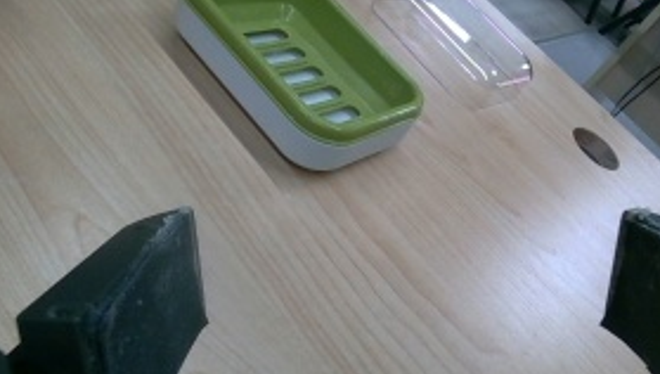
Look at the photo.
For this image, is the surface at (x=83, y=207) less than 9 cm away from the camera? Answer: No.
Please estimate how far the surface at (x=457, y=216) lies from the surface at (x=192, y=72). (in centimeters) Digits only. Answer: 17
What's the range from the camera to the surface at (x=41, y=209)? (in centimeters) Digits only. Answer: 20
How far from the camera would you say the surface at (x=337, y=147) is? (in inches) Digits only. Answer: 10
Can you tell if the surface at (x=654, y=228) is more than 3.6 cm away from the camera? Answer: Yes.
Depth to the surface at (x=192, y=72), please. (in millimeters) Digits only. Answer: 289
